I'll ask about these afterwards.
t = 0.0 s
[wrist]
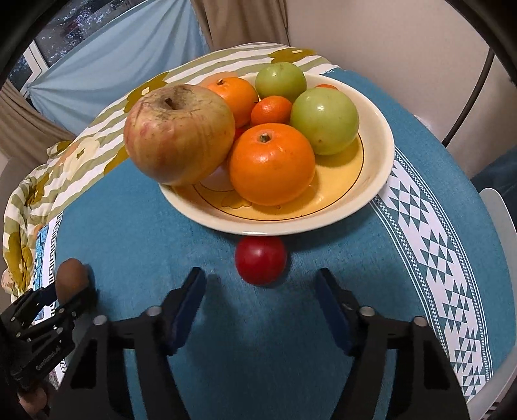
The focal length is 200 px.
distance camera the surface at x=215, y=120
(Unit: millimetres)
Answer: 97 mm
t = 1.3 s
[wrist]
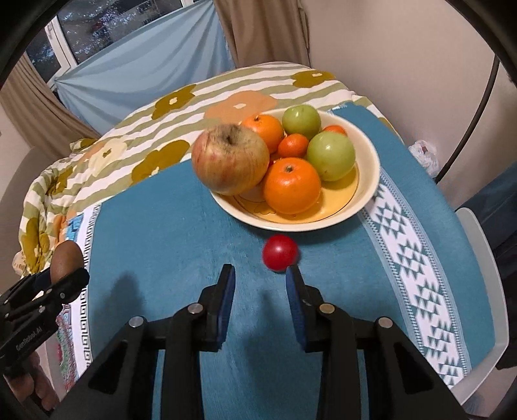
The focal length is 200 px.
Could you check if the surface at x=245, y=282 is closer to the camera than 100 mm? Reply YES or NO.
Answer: NO
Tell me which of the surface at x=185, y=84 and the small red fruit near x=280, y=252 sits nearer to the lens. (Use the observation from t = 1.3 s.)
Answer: the small red fruit near x=280, y=252
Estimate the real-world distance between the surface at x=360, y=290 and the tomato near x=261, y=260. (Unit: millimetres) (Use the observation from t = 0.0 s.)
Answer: 70 mm
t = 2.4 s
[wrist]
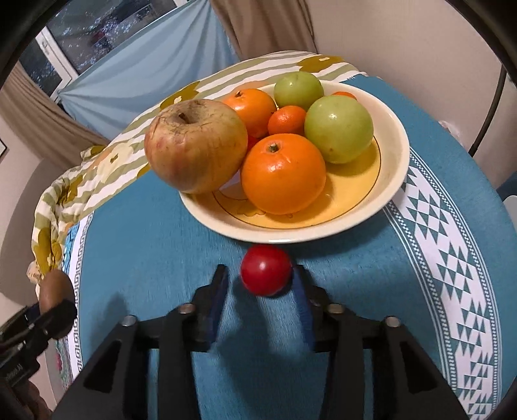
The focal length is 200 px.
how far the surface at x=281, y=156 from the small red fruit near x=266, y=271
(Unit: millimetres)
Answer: 66 mm
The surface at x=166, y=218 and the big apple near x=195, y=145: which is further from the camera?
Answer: the surface at x=166, y=218
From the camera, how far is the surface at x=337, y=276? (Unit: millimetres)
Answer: 117 mm
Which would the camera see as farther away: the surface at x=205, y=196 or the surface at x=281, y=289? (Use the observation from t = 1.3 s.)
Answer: the surface at x=205, y=196
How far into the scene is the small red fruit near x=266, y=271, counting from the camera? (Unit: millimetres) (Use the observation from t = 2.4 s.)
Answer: 109 mm
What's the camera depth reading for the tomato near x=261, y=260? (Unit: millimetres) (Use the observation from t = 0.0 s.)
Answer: 108 mm
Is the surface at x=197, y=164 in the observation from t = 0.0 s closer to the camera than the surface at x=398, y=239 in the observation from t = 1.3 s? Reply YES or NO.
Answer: YES
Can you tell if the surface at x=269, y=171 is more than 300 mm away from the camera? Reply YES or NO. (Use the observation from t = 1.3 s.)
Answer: NO
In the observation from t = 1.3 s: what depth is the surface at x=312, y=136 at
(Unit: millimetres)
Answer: 234 mm
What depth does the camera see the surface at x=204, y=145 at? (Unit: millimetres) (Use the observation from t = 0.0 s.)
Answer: 97 mm
